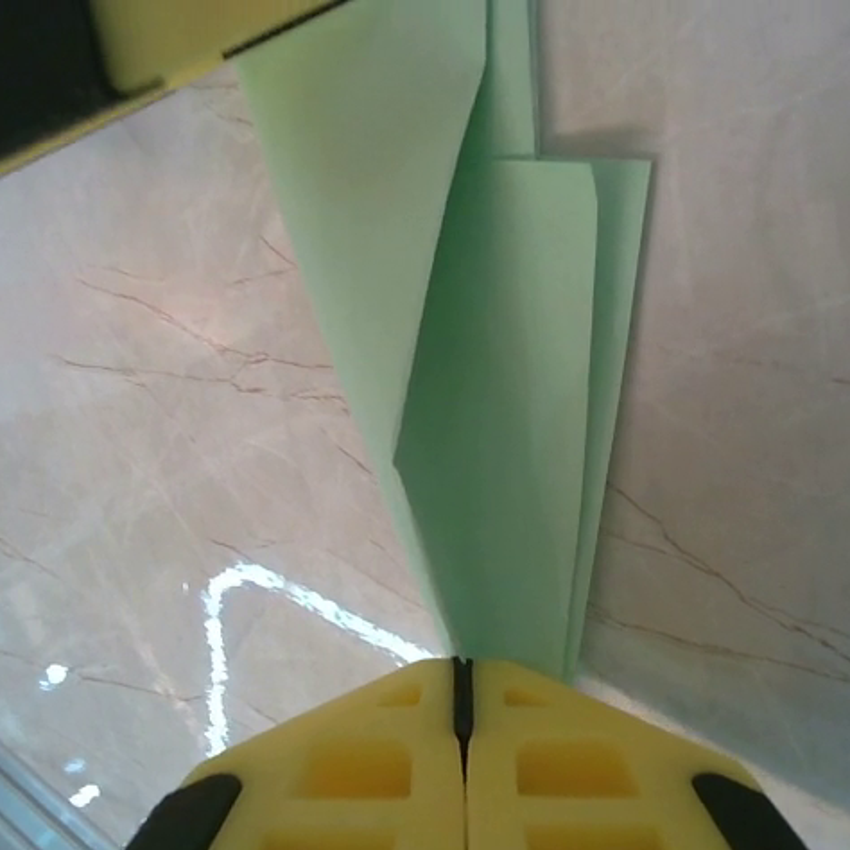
Looking at this wrist-camera photo, should the end effector go up or down to be pointed right at the paper near (472, 309)? Answer: up
How far in the gripper's pointing direction does the paper near (472, 309) lie beyond the fingertips, in cm? Answer: 2
